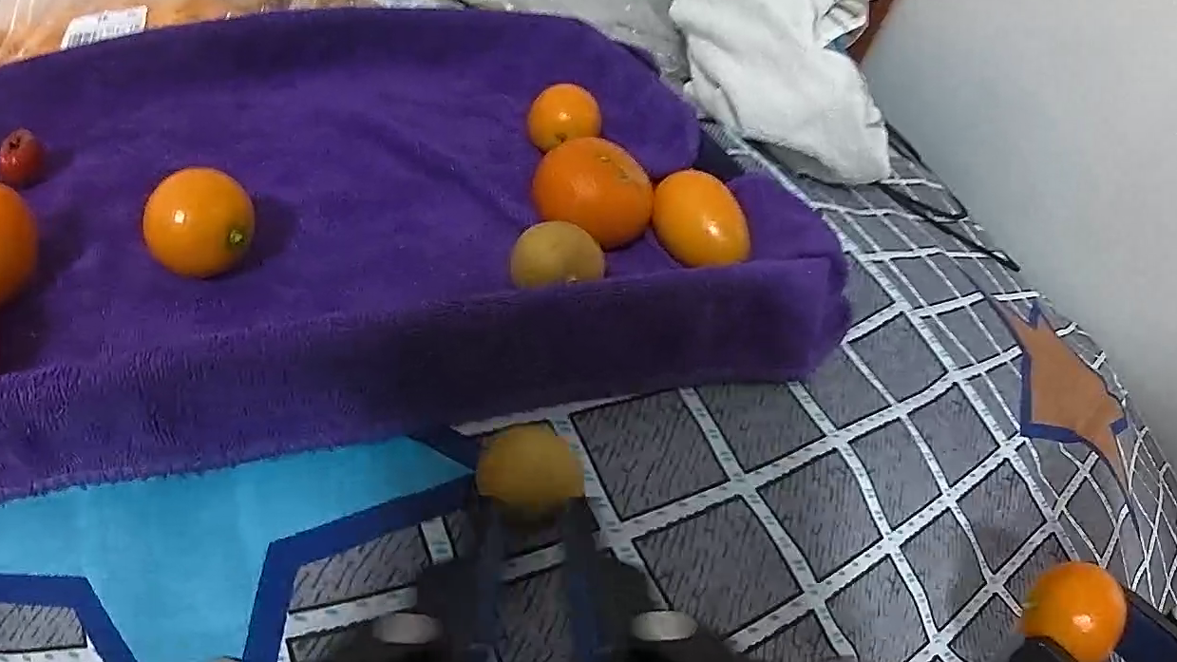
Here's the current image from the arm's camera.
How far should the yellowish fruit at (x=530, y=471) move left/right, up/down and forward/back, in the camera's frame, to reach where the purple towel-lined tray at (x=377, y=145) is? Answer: 0.061 meters left / 0.111 meters up / 0.091 meters forward.
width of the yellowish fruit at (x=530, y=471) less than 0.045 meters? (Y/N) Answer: Y.
